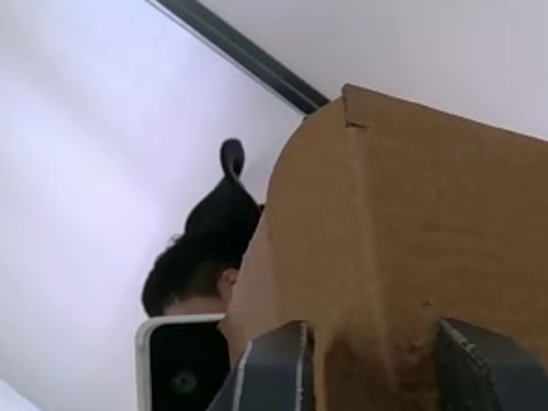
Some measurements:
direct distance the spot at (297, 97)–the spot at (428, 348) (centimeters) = 100.4
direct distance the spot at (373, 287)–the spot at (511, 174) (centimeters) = 4.0
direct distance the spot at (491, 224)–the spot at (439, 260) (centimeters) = 1.5
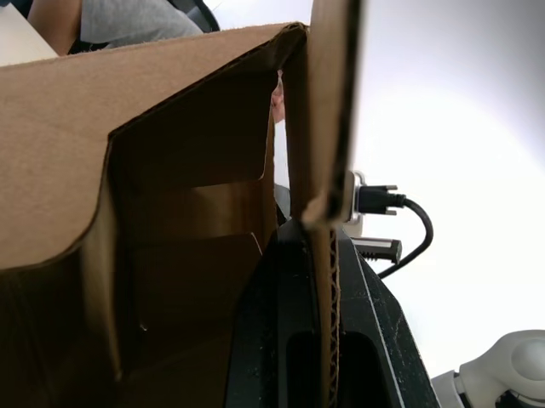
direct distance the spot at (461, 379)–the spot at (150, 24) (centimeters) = 91.3
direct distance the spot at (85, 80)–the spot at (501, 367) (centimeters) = 35.6
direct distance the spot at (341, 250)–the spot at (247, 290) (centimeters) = 2.3
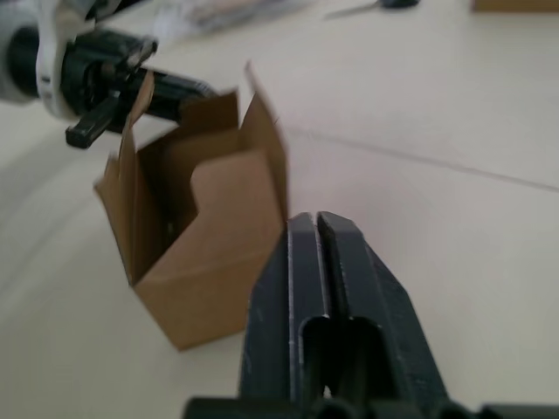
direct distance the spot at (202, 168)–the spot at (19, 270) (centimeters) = 18.8
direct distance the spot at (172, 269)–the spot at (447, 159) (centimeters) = 20.6
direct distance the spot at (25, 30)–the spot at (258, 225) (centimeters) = 22.5
